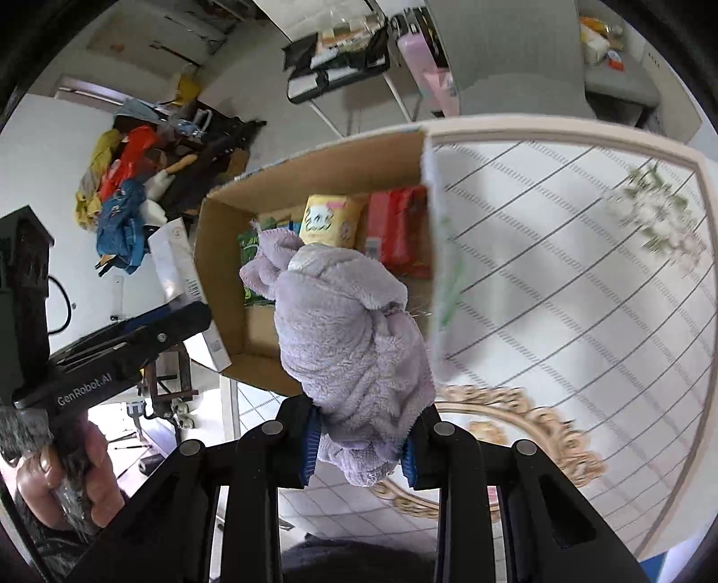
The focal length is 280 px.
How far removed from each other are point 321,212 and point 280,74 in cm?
216.1

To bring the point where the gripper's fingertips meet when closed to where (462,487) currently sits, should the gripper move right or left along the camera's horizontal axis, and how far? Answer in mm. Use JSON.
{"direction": "right", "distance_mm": 25}

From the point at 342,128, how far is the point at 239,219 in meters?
1.146

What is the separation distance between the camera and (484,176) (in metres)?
0.285

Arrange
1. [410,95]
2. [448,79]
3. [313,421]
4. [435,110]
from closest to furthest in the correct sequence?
1. [313,421]
2. [448,79]
3. [435,110]
4. [410,95]

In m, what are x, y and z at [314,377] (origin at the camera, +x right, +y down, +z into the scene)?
(-0.014, 0.025, 0.091)

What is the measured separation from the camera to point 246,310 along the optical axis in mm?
445

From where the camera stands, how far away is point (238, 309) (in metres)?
0.429

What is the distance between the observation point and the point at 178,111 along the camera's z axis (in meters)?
1.395

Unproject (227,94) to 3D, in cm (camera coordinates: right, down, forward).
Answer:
(-125.2, -204.0, 189.2)

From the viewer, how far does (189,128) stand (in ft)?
4.585

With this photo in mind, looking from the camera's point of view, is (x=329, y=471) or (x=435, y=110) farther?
(x=435, y=110)

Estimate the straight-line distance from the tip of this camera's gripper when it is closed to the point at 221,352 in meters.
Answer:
0.101

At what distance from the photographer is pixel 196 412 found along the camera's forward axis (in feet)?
5.843

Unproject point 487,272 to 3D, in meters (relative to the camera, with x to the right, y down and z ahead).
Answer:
(0.148, -0.036, 0.286)

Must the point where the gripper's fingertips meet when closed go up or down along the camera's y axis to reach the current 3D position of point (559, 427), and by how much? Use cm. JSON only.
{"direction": "down", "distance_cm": 10.7}

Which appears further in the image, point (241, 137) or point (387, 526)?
point (241, 137)

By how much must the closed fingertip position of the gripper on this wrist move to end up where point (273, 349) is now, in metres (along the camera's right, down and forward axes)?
(-0.130, 0.033, 0.286)

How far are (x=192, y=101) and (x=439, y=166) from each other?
2196mm

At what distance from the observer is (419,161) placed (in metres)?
0.266

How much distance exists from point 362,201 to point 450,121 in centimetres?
17.1

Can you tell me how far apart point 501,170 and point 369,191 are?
0.577 ft

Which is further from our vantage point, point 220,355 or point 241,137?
point 241,137

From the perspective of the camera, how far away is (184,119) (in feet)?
4.489

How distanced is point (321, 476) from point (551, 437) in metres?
0.345

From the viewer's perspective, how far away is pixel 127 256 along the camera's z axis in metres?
1.012

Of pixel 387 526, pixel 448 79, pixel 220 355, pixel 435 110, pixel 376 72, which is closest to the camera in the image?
pixel 220 355
